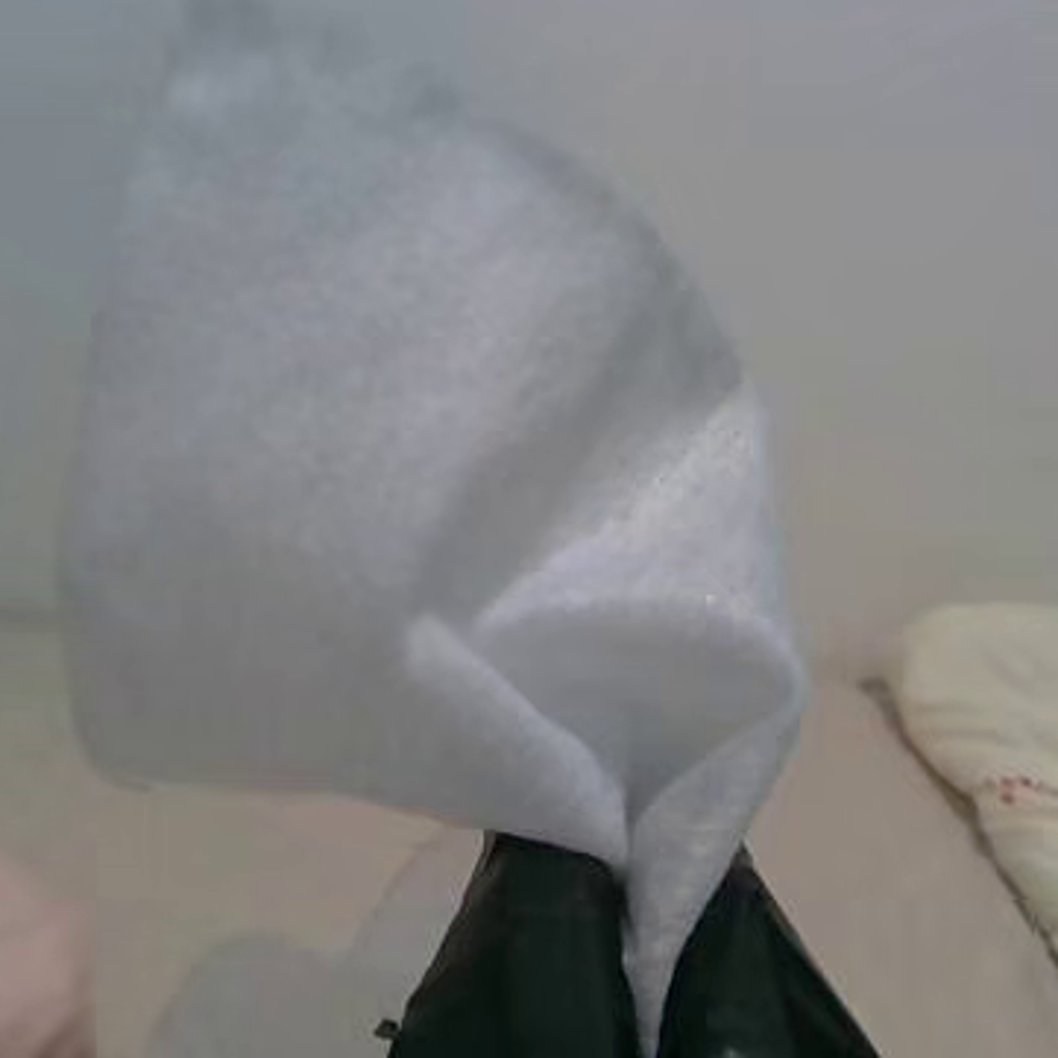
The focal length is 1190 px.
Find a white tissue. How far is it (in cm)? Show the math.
Pixel: (423, 520)
Endpoints: (298, 786), (581, 174)
Apparent size = sqrt((581 - 298)^2 + (786 - 174)^2) = 674 px
Actual size: about 5.3 cm
Depth = focal length * actual size / apparent size = 1190 * 5.3 / 674 = 9.4 cm
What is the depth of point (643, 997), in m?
0.074
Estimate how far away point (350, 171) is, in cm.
9.1
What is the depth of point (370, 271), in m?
0.089
